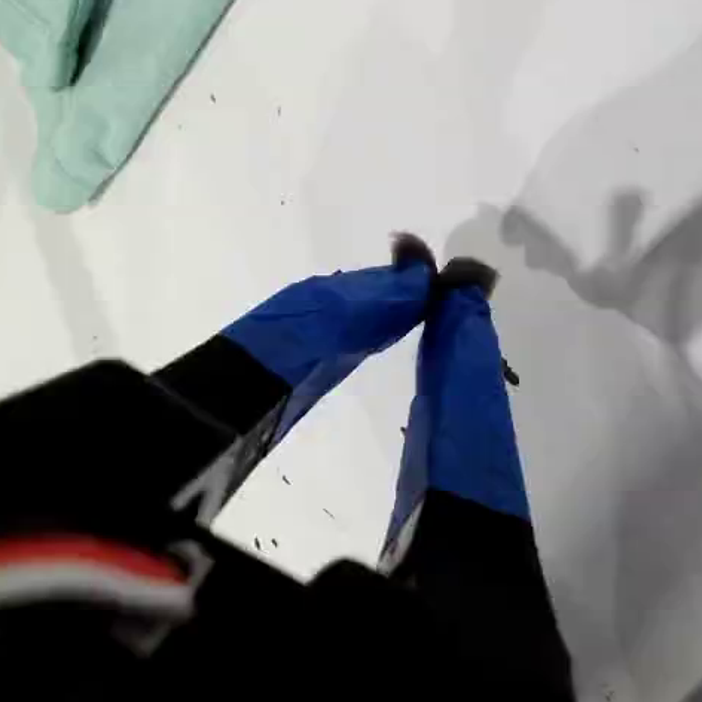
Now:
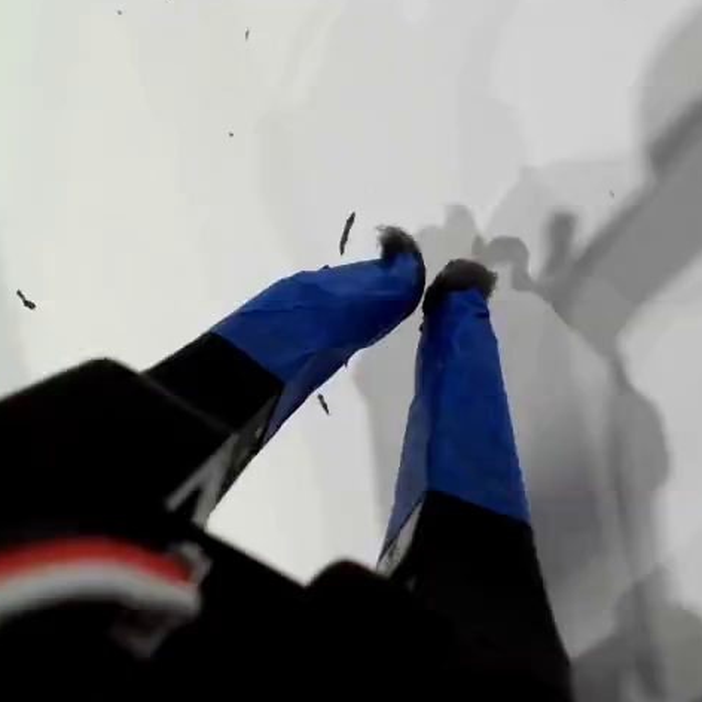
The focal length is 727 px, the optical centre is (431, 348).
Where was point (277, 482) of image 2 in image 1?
[376, 533]
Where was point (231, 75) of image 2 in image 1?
[272, 148]
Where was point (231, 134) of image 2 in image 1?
[282, 202]
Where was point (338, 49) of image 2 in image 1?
[352, 93]
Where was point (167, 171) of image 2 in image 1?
[237, 252]
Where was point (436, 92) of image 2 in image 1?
[441, 102]
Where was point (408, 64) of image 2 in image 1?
[412, 85]
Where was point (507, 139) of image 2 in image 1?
[514, 122]
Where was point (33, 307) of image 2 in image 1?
hidden
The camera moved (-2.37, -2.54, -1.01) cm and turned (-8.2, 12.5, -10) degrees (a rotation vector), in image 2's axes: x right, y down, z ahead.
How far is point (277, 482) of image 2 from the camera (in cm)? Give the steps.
Same point in image 1: (376, 533)
Lens distortion: small
Without the rotation = (376, 533) rotated by (8.2, -12.5, 10) degrees = (192, 405)
Disparity in x = 192 - 277 = -85 px
Pixels from centre = 192 - 431 = -239 px
Depth = (focal length * move right - pixels from centre * move ahead) / disparity = (727 * (-2.37) - (-239) * (-1.01)) / (-85) = (-1722.99 - 241.39) / (-85) = -1964.38 / (-85) = 23.1 cm
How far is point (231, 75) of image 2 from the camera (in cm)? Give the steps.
Same point in image 1: (272, 148)
Lens distortion: small
Without the rotation = (272, 148) rotated by (8.2, -12.5, 10) degrees = (134, -32)
Disparity in y = -32 - 75 = -107 px
Pixels from centre = -32 - 348 = -380 px
Depth = (focal length * move down - pixels from centre * move ahead) / disparity = (727 * (-2.54) - (-380) * (-1.01)) / (-107) = (-1846.58 - 383.8) / (-107) = -2230.38 / (-107) = 20.8 cm
